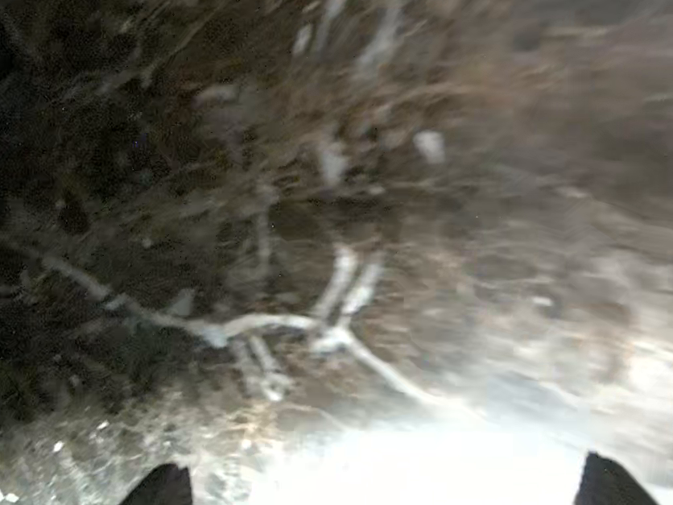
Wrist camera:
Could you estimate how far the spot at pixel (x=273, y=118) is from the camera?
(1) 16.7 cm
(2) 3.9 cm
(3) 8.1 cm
1
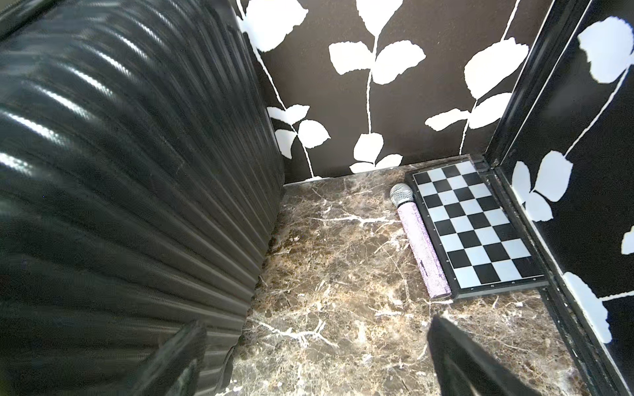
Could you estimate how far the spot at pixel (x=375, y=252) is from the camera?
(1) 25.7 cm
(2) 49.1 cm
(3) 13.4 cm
2
